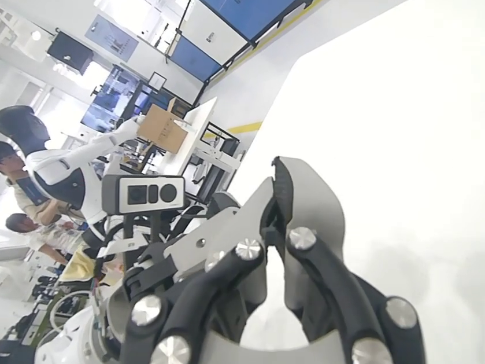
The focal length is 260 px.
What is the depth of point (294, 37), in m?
2.642
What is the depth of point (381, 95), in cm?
38.2
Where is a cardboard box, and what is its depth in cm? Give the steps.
Pixel: (157, 127)
Edges: (155, 144), (172, 113)
Apparent span = √((172 − 155)² + (144 − 113)²) = 35 px
Actual span ≈ 22.4 cm
Depth = focal length × actual span ÷ apparent span = 260 × 22.4 ÷ 35 = 166.4 cm
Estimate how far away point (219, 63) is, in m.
4.478
